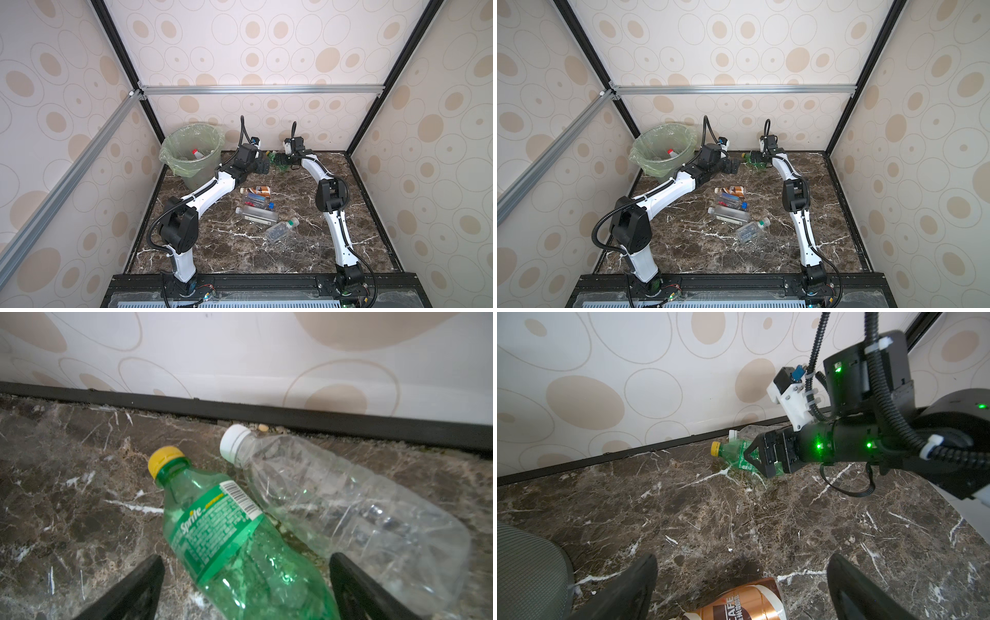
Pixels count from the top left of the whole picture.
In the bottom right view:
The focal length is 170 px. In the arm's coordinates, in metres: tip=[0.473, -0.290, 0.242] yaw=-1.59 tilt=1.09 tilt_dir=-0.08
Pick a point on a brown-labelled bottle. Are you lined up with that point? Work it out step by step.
Brown-labelled bottle: pixel (742, 602)
Going straight down, the gripper lands at: (721, 586)
Offset right in the image ≈ 0.026 m
Offset up in the image ≈ -0.018 m
Image right, in the arm's axes = (cos(yaw), sin(yaw)) = (cos(-1.59), sin(-1.59)) = (-0.019, -1.000)
Image up, in the arm's axes = (-sin(yaw), cos(yaw)) = (1.000, -0.019)
Move = offset right * image right + offset up * image up = 0.026 * (-0.019, -1.000) + (-0.018) * (1.000, -0.019) = (-0.018, -0.026) m
New position = tip + move = (0.473, -0.290) + (-0.018, -0.026) = (0.455, -0.316) m
Length of the move = sqrt((-0.018)^2 + (-0.026)^2) = 0.032 m
Lined up (within 0.02 m)? 0.032 >= 0.02, so no
